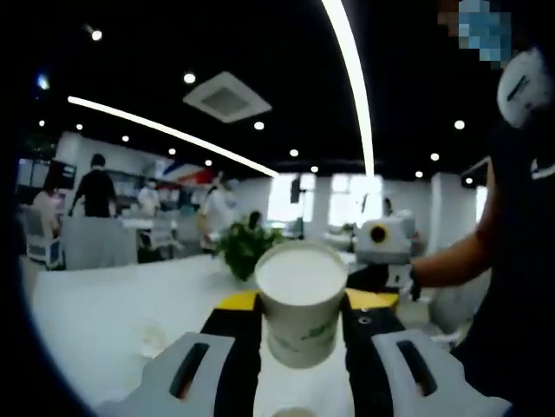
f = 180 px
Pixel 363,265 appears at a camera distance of 0.24 metres.
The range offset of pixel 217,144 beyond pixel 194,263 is 3.03 metres.
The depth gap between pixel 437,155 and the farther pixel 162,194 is 0.73 metres.
